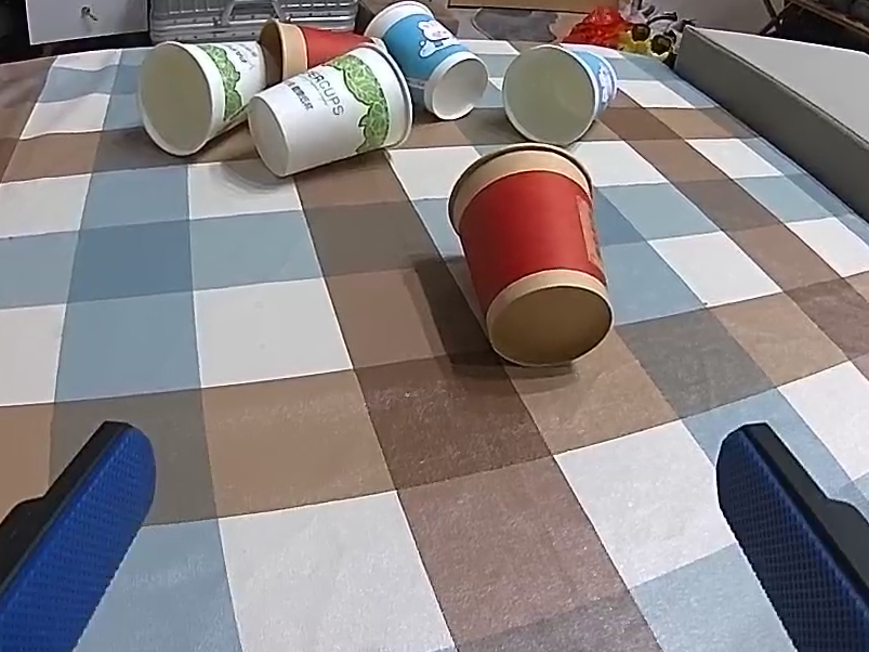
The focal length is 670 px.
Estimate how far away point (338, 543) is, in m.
0.21
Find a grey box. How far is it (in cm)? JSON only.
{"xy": [868, 142], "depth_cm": 45.6}
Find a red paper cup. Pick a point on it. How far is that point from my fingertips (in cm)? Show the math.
Where the fingertips would meet: at (435, 416), depth ≈ 13.1 cm
Red paper cup: at (531, 248), depth ≈ 27.1 cm
Forward = object depth − fingertip depth = 27.1 − 13.1 = 14.0 cm
Right of the fingertips ≈ 3.9 cm
Down from the fingertips ≈ -3.2 cm
Total distance = √(forward² + right² + down²) = √(14.0² + 3.9² + (-3.2)²) = 14.9 cm
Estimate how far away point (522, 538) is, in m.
0.22
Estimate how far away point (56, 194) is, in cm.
35.4
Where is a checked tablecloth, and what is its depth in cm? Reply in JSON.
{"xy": [218, 368], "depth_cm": 26.5}
